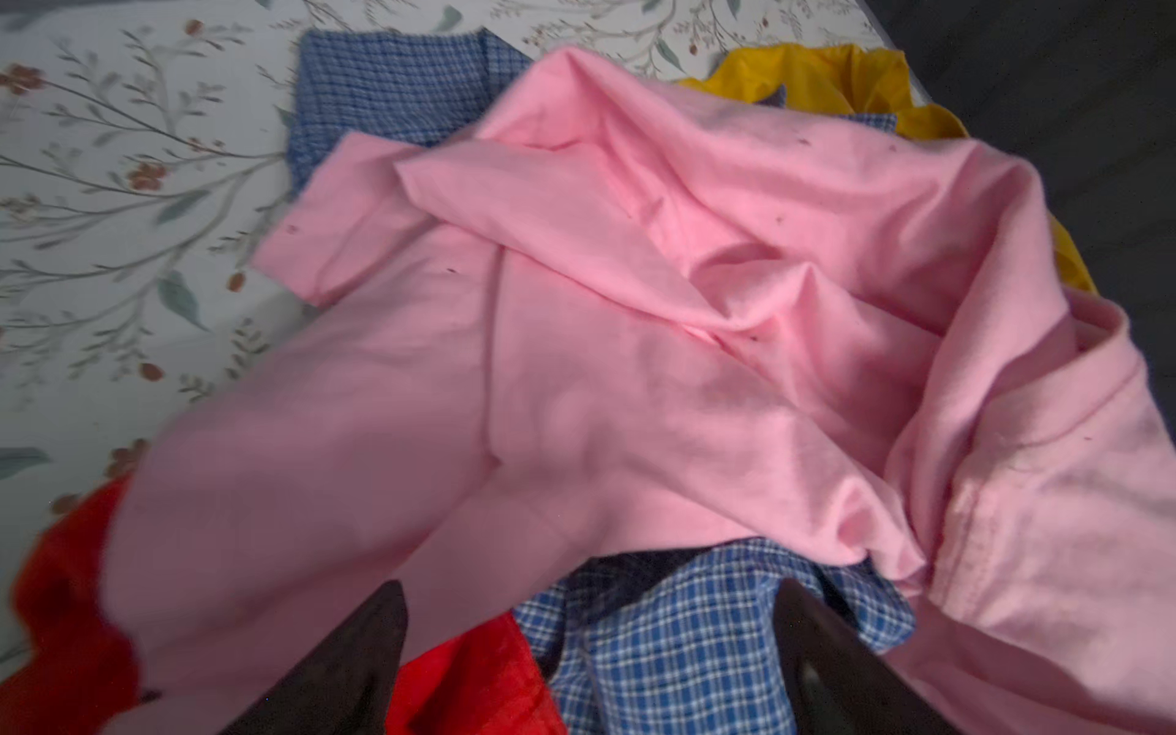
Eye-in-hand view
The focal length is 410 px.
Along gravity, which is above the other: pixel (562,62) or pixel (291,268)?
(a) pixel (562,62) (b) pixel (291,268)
a
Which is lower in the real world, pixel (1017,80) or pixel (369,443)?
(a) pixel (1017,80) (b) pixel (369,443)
a
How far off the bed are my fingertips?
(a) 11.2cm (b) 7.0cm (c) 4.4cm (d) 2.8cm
a
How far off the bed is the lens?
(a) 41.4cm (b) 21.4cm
b
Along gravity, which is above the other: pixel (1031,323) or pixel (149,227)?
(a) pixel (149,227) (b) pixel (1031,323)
b
